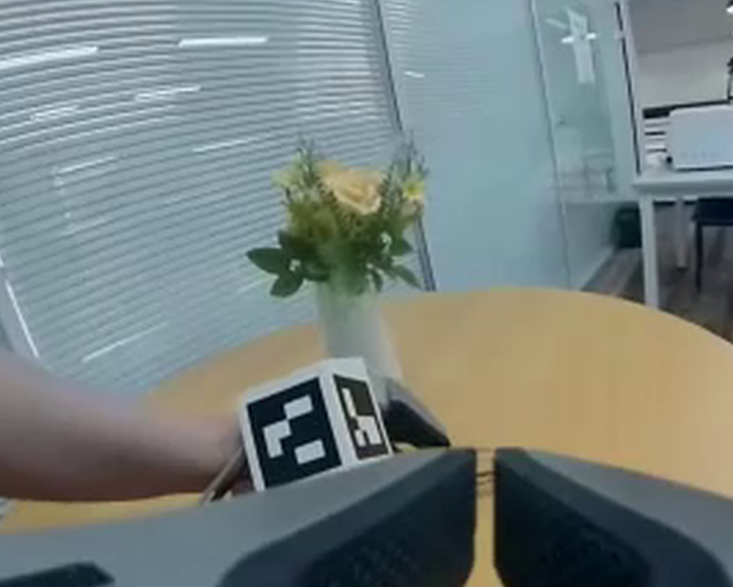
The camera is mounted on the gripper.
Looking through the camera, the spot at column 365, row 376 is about 289 millimeters away.
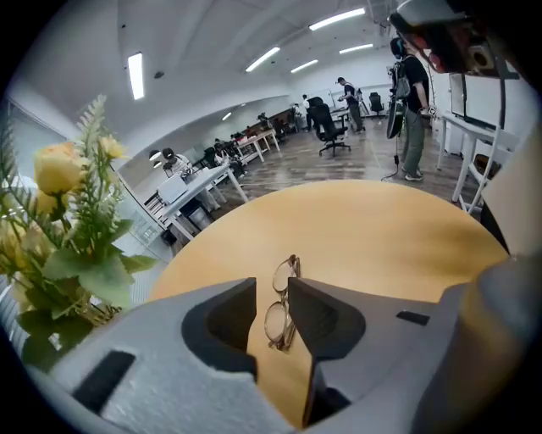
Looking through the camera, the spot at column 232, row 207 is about 2347 millimeters away.
